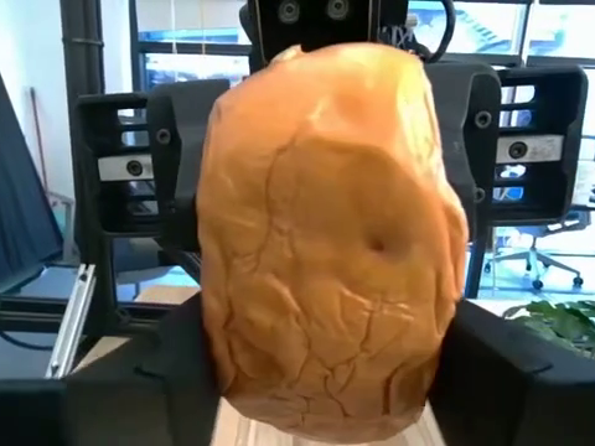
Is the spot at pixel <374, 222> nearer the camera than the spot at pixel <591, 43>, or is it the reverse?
Looks like the spot at pixel <374, 222>.

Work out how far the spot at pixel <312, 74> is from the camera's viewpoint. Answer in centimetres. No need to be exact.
7 cm.

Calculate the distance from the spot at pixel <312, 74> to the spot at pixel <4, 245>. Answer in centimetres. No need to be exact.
roughly 309 cm

